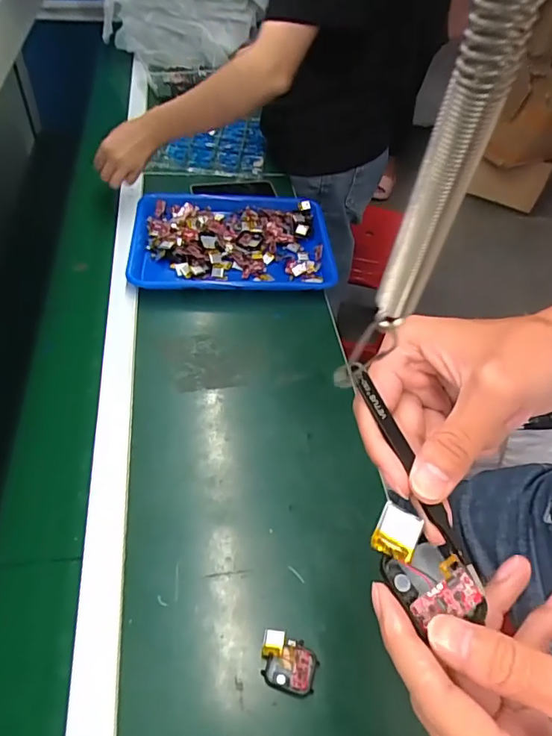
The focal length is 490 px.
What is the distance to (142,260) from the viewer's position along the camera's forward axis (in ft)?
2.651

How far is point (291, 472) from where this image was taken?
57.5 cm

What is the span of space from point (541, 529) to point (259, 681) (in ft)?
1.033

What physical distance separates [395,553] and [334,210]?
33.80 inches

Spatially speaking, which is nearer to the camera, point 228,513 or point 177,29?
point 228,513

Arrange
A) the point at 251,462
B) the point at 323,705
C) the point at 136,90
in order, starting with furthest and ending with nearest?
the point at 136,90 → the point at 251,462 → the point at 323,705

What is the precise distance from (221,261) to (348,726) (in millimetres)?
631

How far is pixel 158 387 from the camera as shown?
0.649m

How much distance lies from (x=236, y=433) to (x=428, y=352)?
0.391 meters

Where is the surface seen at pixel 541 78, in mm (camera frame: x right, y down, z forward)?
(977, -1068, 1794)

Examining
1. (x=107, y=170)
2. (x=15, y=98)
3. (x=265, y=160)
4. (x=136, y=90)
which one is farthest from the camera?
(x=15, y=98)

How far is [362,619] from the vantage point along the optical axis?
0.480m

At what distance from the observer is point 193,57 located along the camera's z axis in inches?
50.58

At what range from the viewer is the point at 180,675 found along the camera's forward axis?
0.445 m

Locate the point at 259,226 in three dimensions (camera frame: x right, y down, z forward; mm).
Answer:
(-29, -246, 847)

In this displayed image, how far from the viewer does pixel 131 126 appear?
31.50 inches

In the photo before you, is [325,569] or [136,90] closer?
[325,569]

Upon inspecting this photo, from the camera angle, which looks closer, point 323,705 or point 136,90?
point 323,705

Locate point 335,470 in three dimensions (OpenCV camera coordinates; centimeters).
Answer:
(7.1, 12.3, 58.4)

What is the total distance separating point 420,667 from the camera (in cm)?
19.0

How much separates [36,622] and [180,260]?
0.529 meters

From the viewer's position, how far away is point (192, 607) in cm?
47.8

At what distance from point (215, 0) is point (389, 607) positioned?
1.428 m
